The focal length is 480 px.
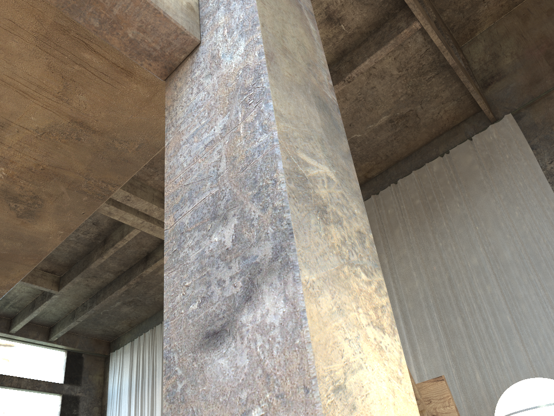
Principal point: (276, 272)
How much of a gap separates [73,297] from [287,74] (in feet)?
52.9

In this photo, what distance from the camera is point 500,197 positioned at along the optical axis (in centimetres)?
1007

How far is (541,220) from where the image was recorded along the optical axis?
936cm

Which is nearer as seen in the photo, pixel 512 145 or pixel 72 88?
pixel 72 88

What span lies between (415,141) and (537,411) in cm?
1149

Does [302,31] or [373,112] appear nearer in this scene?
[302,31]

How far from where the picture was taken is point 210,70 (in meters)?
2.38

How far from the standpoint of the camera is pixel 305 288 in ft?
4.95

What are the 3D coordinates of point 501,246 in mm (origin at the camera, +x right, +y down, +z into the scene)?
(4599, -524, 9728)

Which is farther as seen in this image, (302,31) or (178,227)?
(302,31)

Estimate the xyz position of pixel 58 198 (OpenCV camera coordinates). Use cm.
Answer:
(-194, -66, 423)

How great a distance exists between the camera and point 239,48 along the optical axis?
2244mm

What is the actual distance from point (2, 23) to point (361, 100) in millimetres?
8835

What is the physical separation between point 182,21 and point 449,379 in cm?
889

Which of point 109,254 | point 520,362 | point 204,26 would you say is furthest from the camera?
point 109,254

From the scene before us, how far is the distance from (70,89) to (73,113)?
209 millimetres

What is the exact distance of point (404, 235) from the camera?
11.4 meters

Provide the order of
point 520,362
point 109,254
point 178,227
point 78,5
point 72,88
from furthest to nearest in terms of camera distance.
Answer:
1. point 109,254
2. point 520,362
3. point 72,88
4. point 78,5
5. point 178,227

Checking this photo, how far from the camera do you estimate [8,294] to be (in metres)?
15.9

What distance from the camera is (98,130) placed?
3635 mm

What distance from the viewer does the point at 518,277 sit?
9.34 m

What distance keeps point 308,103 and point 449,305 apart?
28.8 ft

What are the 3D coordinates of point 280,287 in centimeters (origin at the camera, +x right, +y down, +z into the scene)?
(1, 5, 155)
